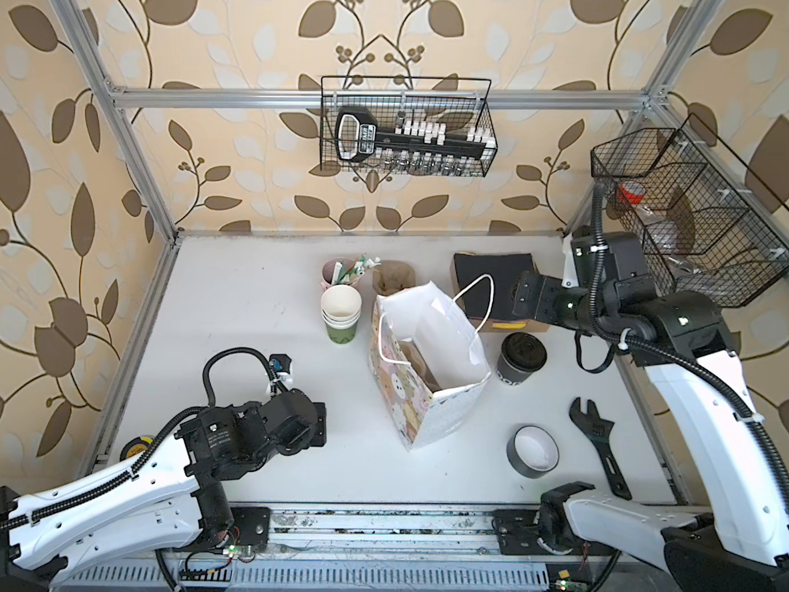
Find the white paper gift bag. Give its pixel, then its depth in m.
(429, 369), 0.900 m
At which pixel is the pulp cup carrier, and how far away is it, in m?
(414, 357), 0.918 m
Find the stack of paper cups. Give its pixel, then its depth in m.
(340, 307), 0.967 m
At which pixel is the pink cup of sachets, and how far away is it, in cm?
(335, 270), 90.0 cm
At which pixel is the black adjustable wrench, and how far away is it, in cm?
(598, 429), 85.7 cm
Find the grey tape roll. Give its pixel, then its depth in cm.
(522, 470), 82.3 cm
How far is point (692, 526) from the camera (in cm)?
47.7
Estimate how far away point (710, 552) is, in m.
0.41
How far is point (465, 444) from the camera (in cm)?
85.4
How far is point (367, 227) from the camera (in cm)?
125.5
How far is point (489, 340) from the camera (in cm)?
99.3
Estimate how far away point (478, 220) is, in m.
1.22
